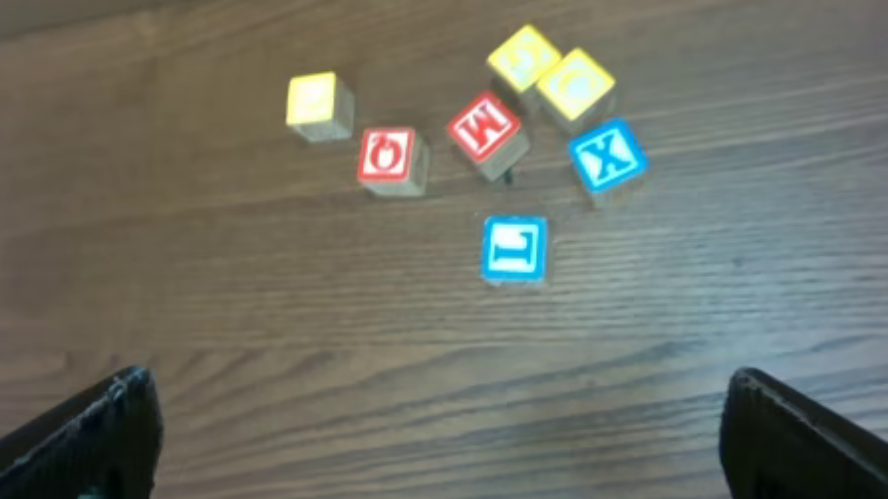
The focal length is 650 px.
<question>Set the gripper width for the red-marked wooden cube @ (485, 130): how wide is it? Roughly is fine. Write numbers in words.</question>
<answer>Forty millimetres</answer>
<question>How wide is the yellow-faced wooden cube @ (577, 86), so I know how far to open the claw? Roughly is fine. Write numbers in words.</question>
<answer>Thirty-five millimetres</answer>
<question>how wide the blue block @ (515, 235) is? Roughly is fine. Write numbers in words.</question>
<answer>Thirty-one millimetres</answer>
<question>At what distance from the camera does the blue block @ (515, 235) appear? Roughly is fine. Write numbers in words.</question>
<answer>Three hundred thirteen millimetres</answer>
